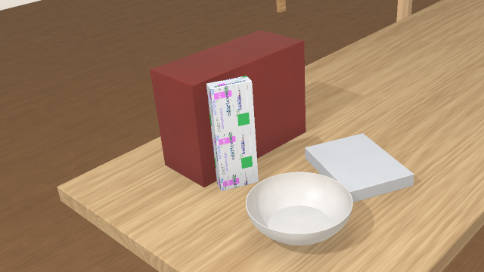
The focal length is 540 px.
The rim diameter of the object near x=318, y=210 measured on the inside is 13 centimetres.
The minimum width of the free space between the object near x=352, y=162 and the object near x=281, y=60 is 6 centimetres.
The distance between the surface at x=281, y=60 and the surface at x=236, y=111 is 14 centimetres.
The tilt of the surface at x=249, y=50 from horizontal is 0°.
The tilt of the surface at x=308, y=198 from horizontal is 42°.
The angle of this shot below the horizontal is 28°.
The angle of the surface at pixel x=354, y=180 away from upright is 90°.
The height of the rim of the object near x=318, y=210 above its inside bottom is 4 centimetres.
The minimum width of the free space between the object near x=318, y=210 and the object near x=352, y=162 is 3 centimetres.
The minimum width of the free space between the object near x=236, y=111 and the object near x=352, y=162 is 9 centimetres.
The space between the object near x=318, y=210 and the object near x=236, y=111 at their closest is 6 centimetres.
